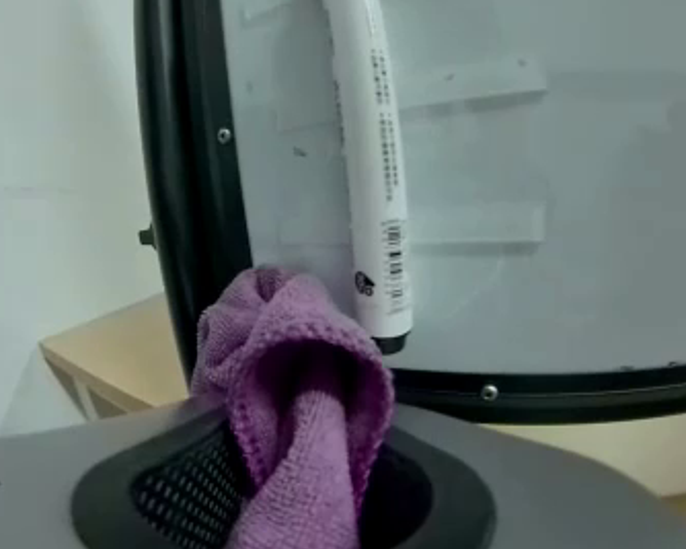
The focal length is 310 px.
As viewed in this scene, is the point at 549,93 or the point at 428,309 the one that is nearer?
the point at 549,93

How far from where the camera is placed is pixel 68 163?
1.130 feet

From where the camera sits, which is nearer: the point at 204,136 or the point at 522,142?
the point at 522,142

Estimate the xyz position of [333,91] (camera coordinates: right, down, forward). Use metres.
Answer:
(-0.001, -0.054, 0.082)

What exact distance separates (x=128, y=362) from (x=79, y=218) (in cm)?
25.7

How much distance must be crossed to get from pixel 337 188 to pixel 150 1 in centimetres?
11.0

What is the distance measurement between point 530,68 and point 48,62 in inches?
23.67

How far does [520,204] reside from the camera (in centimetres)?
8.0

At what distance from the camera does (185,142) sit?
100 mm

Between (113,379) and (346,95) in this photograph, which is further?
(113,379)

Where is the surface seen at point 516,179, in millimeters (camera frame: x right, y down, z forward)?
(48, -24, 78)

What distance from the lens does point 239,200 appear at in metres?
0.105

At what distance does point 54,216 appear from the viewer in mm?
333

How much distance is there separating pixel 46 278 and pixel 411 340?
0.503 m

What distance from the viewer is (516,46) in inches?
2.60

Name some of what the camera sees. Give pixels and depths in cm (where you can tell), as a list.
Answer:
- purple cloth (298, 385)
- marker (364, 99): 7.3 cm

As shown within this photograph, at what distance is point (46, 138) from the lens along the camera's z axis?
0.996 ft

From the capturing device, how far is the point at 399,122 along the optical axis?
8.1 centimetres
